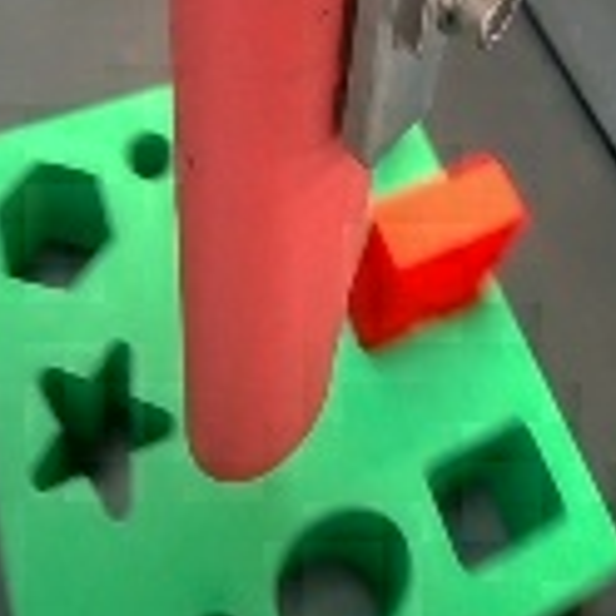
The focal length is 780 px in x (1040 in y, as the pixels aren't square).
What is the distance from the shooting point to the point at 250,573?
298 millimetres

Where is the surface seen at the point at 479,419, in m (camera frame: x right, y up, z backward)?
(0.072, -0.035, -0.342)

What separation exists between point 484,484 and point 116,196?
20.0cm

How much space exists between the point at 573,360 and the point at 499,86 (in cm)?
14.3

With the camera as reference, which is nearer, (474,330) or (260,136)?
(260,136)

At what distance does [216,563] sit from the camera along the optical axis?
0.974ft

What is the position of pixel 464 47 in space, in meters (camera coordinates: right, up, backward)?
(0.101, 0.127, -0.500)

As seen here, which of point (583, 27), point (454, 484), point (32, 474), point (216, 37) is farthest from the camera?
point (583, 27)

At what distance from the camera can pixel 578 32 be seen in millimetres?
500

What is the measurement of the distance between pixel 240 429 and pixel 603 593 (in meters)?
0.238

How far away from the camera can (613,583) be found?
1.254 ft

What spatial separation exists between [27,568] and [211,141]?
18.4 centimetres

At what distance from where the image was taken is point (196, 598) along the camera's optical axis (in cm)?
29.1

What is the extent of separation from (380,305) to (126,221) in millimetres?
116

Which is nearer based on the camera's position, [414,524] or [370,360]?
[414,524]

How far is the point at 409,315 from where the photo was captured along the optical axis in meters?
0.335

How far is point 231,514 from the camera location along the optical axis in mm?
305

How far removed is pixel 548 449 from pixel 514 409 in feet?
0.060

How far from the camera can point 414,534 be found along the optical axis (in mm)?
317

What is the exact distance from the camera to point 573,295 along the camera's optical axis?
1.446 feet

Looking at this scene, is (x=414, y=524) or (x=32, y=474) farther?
(x=414, y=524)

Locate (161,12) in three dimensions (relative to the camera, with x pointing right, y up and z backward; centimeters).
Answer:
(-9.0, 13.6, -46.1)

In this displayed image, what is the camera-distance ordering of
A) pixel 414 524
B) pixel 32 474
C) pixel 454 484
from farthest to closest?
1. pixel 454 484
2. pixel 414 524
3. pixel 32 474
